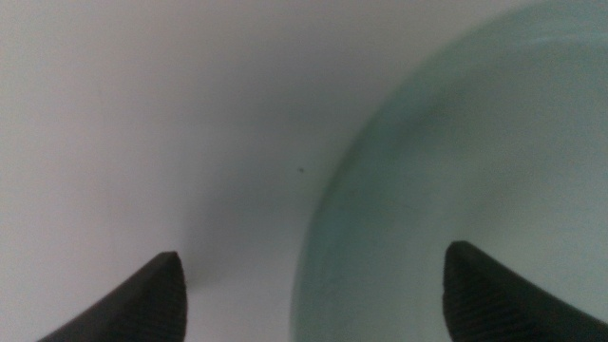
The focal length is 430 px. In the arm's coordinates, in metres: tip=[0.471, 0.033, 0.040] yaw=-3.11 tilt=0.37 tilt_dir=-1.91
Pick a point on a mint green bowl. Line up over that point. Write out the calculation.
Mint green bowl: at (476, 162)
Where the gripper would land: (315, 266)
Gap right in the picture ≈ 0.052 m
Gap up in the picture ≈ 0.029 m
Picture right, in the arm's axes = (cos(yaw), sin(yaw)) = (cos(-3.11), sin(-3.11)) = (-1.000, -0.032)
Picture up, in the arm's axes = (-sin(yaw), cos(yaw)) = (0.032, -1.000)
Move = gap right · picture right + gap up · picture up = 0.052 · (-1.000, -0.032) + 0.029 · (0.032, -1.000) = (-0.051, -0.031) m
New position = tip + move = (0.471, 0.033) + (-0.051, -0.031) = (0.420, 0.002) m
Length of the move = √((-0.051)² + (-0.031)²) = 0.060 m
Lined up to begin with (within 0.02 m)? 0.060 ≥ 0.02, so no
